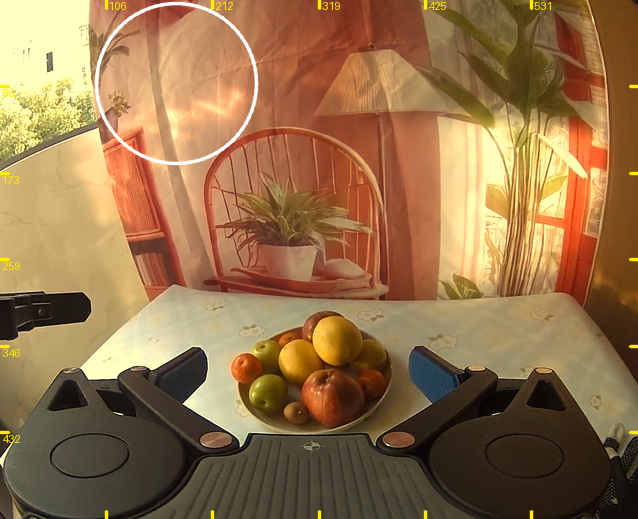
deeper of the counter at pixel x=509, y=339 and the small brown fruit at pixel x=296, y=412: counter
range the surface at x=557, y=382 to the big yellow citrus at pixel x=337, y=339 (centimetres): 27.8
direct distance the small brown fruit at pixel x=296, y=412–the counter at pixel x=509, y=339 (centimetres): 32.5
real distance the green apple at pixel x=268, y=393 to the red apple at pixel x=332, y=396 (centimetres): 7.7
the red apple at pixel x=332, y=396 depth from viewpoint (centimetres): 29.2
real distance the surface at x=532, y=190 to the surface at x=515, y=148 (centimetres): 8.7
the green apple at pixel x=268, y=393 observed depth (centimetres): 32.2
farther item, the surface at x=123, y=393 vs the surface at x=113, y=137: surface at x=113, y=137
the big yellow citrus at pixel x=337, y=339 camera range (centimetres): 33.5
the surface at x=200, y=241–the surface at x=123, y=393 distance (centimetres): 71.6
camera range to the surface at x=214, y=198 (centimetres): 67.2
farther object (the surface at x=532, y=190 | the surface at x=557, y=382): surface at x=532, y=190
